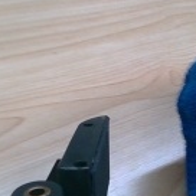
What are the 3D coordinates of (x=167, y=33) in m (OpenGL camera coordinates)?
(0.055, 0.050, -0.247)

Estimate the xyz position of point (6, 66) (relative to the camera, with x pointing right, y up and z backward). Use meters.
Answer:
(-0.055, 0.018, -0.199)

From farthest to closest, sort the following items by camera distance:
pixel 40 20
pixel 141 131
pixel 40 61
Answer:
pixel 40 20 > pixel 40 61 > pixel 141 131

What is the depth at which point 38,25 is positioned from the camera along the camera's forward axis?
9.06 inches

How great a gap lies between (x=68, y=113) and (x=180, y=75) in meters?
0.086

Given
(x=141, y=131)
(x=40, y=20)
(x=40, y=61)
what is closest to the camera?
(x=141, y=131)

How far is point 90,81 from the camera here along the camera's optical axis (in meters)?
0.201

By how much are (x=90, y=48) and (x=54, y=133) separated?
7.6cm

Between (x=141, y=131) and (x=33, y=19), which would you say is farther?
(x=33, y=19)

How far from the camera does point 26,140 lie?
0.166 m

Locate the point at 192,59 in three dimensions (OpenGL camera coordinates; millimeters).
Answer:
(71, 28, -230)

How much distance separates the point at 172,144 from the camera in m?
0.176

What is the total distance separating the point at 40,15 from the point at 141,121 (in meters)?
0.114

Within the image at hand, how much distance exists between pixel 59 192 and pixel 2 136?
0.344ft

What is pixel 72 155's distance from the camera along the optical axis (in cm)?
8.2

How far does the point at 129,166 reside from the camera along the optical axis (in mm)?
163

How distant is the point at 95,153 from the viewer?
8.3cm

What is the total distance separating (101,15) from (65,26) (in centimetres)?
3.4

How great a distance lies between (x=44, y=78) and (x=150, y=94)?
0.067 metres

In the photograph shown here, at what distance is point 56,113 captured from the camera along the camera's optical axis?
18.1 centimetres

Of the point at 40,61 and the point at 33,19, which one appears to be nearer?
the point at 40,61

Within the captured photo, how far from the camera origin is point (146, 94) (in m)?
0.200
